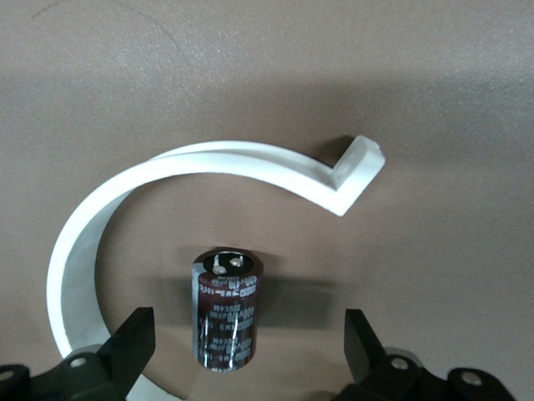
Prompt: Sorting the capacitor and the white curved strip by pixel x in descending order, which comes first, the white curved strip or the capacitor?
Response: the capacitor

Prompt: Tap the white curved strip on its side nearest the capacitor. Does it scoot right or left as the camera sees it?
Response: left

